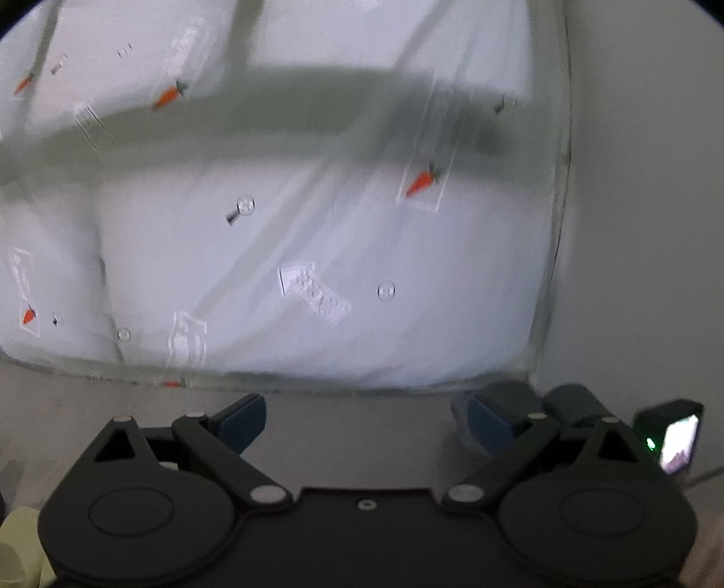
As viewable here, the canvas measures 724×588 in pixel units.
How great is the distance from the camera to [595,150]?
43.5 centimetres

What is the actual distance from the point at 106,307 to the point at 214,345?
253 millimetres

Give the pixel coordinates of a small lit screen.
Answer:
(679, 439)

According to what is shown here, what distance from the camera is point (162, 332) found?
0.561 metres

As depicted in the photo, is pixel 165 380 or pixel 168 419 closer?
pixel 168 419

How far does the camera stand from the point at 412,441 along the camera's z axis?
512 mm

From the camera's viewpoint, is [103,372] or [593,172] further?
[103,372]

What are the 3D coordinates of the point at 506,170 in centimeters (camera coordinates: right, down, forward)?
(22.9, -24.4, 50.3)

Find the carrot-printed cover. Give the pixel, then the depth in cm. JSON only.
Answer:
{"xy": [317, 249], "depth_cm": 53.1}

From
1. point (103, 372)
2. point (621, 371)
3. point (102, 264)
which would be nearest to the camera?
point (621, 371)

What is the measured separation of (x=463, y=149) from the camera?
485mm

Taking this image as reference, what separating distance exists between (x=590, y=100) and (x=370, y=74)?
1.292 feet

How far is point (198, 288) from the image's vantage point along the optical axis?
537 millimetres

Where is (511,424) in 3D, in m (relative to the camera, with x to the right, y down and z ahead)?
(0.045, 0.036, 0.097)

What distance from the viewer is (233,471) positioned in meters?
0.065

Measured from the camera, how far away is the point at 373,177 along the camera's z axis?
0.493 metres

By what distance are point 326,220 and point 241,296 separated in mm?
196

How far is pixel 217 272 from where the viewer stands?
53.0cm

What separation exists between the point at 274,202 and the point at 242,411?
450mm
